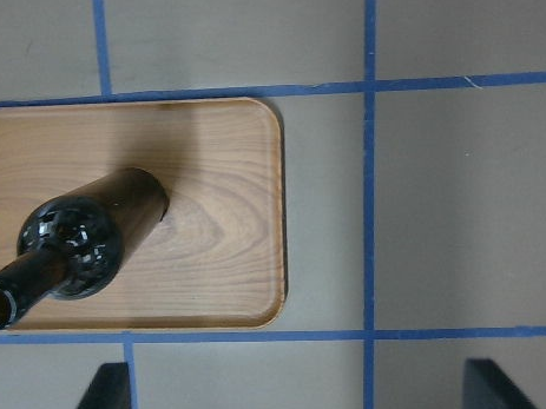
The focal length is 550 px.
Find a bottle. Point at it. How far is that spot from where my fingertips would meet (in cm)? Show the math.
Where the fingertips would meet: pixel (293, 374), depth ≈ 16.0 cm
Bottle: pixel (76, 241), depth ≈ 35.4 cm
Ahead = object depth - fingertip depth = 35.4 - 16.0 = 19.4 cm
Right of the fingertips ≈ -12.6 cm
Down from the fingertips ≈ -1.7 cm
Straight-line distance = sqrt(ahead^2 + right^2 + down^2) = sqrt(19.4^2 + (-12.6)^2 + (-1.7)^2) = 23.2 cm
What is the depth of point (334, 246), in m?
0.523
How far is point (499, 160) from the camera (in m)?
0.497
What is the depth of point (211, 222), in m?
0.528
